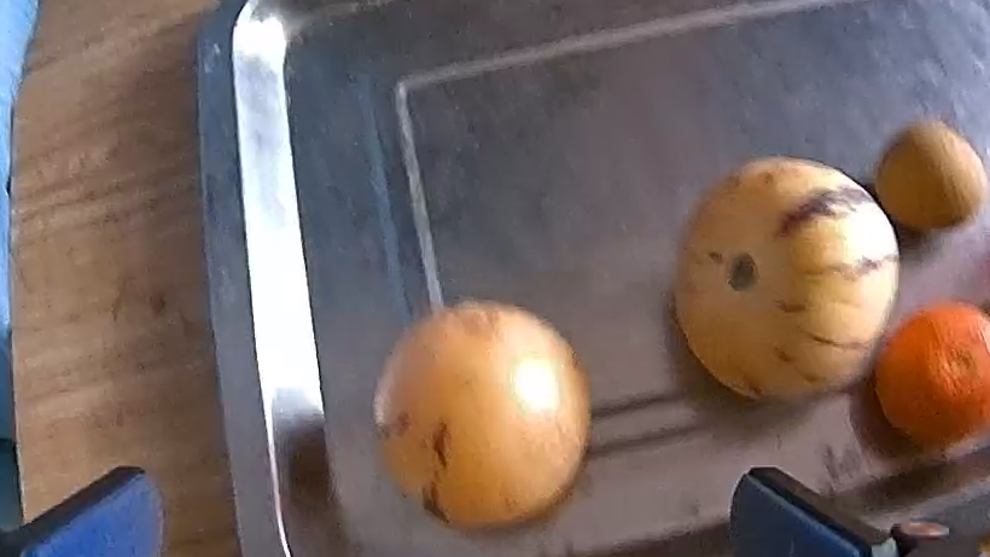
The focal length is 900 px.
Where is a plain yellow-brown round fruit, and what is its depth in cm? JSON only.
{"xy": [483, 413], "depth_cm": 17.4}
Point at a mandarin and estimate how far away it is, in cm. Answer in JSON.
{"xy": [945, 373], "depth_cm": 17.0}
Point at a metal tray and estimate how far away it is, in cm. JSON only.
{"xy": [306, 172], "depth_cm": 24.2}
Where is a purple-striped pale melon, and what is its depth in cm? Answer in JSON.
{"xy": [788, 277], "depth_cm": 17.0}
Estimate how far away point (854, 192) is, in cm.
17.2
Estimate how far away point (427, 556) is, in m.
0.201
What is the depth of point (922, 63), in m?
0.223
